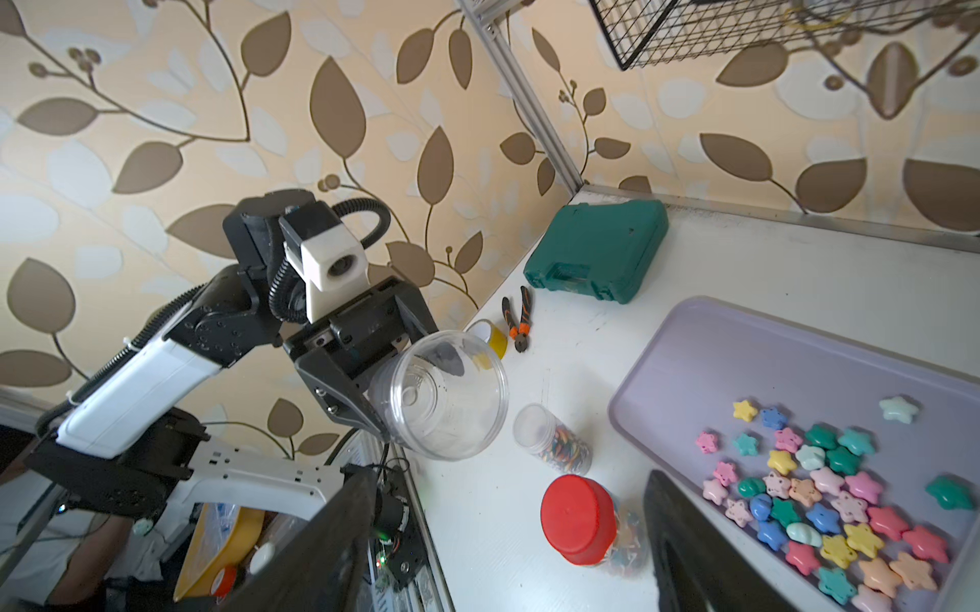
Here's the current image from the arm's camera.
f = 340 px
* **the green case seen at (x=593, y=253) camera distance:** 63.4 centimeters
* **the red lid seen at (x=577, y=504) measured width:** 7.2 centimeters
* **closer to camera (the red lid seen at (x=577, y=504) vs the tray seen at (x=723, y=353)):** the red lid
